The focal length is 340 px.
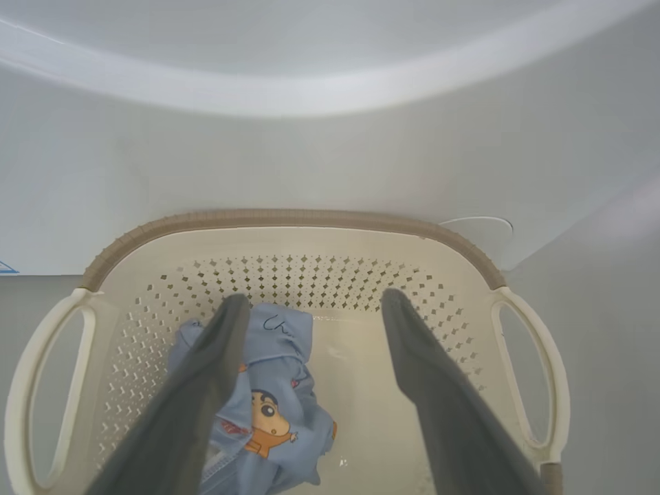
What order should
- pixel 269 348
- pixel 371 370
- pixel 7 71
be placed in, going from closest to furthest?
pixel 7 71 < pixel 269 348 < pixel 371 370

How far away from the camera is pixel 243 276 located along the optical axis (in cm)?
31.2

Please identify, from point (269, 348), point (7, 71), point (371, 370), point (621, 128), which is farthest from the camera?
point (371, 370)

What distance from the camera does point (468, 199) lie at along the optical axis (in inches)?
10.40

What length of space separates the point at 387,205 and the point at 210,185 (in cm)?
13.3

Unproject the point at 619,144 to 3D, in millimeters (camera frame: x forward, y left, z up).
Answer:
(218, -191, 69)

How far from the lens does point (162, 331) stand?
28.7 centimetres

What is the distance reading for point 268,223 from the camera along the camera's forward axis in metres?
0.26

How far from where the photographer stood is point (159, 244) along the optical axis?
0.813 feet

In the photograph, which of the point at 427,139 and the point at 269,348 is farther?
the point at 269,348

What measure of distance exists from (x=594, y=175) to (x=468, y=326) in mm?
147

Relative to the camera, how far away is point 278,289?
338mm

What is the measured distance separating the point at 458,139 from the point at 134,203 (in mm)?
226

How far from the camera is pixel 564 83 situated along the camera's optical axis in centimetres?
17.7

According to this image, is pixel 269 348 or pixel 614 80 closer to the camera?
pixel 614 80

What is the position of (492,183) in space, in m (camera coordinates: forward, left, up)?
(0.249, -0.121, 0.047)

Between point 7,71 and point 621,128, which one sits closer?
point 7,71

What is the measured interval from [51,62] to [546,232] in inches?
15.29

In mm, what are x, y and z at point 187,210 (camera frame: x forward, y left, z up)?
(252, 106, 27)

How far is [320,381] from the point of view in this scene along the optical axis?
1.119ft

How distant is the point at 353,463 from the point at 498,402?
5.98 inches

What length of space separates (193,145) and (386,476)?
0.32 meters

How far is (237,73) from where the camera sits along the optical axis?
180 mm
